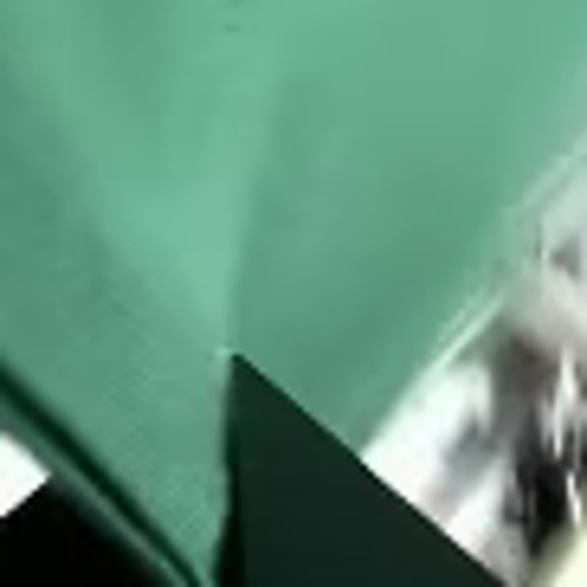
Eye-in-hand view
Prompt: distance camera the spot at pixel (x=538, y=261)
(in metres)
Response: 0.661 m

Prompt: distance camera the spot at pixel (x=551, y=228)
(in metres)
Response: 0.688 m

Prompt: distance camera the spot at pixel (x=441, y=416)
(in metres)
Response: 0.685 m

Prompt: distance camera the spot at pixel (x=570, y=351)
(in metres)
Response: 0.612 m

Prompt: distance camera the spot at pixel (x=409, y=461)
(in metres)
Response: 0.670 m

